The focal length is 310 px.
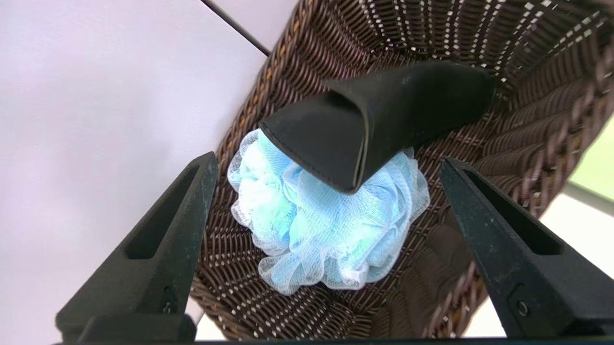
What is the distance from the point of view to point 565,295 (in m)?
0.07

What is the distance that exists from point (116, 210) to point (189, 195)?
173mm

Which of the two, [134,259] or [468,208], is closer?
[134,259]

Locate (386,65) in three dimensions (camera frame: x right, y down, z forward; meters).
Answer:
(0.077, -0.105, 0.296)

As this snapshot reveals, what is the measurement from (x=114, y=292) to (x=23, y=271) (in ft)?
0.69

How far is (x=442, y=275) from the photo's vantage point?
0.19 meters

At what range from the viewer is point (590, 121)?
0.15m

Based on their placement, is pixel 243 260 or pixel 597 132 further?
pixel 243 260

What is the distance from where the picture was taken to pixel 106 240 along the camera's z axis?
9.34 inches

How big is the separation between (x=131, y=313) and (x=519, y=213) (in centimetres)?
10.3

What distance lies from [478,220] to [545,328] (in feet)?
0.11

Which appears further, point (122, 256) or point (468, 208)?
point (468, 208)

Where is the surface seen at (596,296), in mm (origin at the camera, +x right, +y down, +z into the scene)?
(62, 26, 65)

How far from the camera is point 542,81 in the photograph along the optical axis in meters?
0.20

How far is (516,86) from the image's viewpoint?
0.765 feet

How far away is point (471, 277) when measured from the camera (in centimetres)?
15.9

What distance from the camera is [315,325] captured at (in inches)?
9.74

